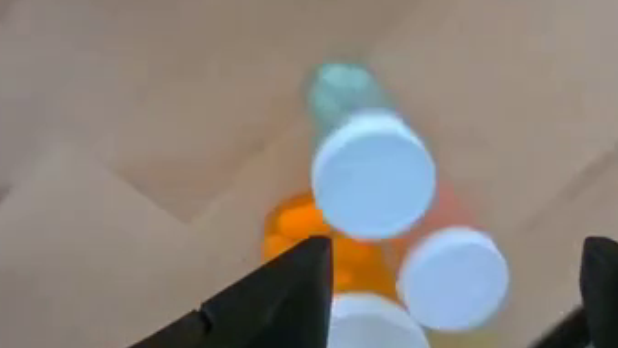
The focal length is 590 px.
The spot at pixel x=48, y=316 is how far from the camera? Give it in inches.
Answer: Somewhere near 8.5in.
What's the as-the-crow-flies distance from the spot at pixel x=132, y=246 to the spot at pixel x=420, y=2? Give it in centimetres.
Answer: My estimate is 12.2cm.
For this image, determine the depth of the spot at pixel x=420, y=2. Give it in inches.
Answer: It's about 6.8in away.
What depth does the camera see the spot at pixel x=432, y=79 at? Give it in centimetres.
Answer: It's 18.4cm away.
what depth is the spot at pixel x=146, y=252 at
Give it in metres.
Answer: Its depth is about 0.208m.
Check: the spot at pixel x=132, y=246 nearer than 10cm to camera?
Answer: No
